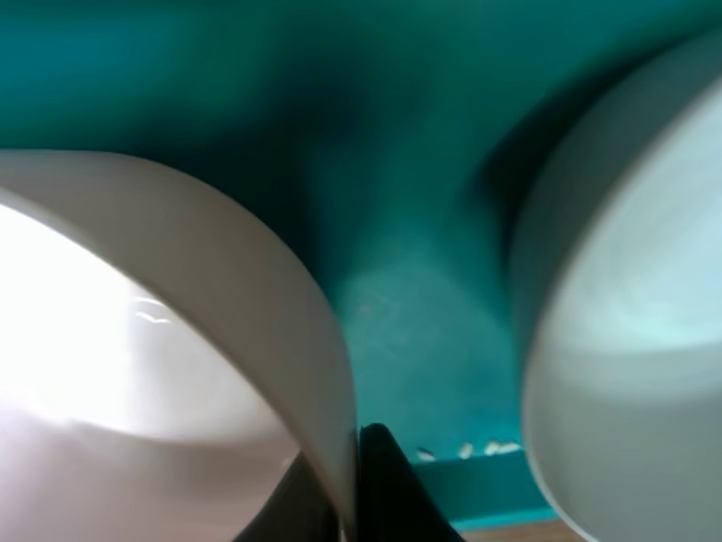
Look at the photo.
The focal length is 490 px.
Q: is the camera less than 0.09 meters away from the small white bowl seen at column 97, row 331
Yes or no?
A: no
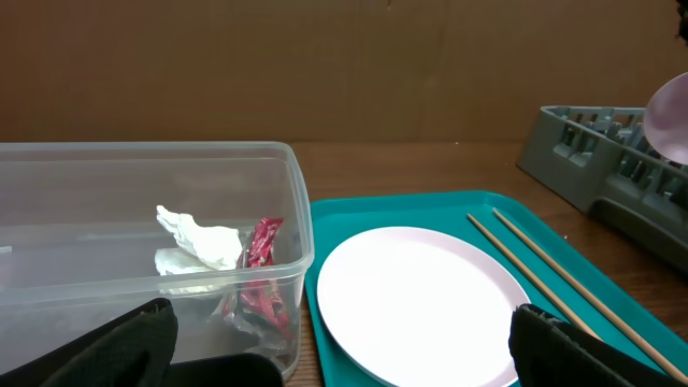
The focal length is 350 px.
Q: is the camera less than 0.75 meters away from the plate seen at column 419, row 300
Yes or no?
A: yes
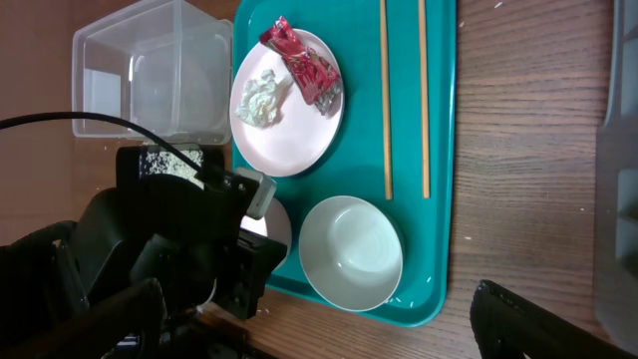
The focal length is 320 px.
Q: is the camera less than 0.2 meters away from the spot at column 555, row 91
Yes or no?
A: no
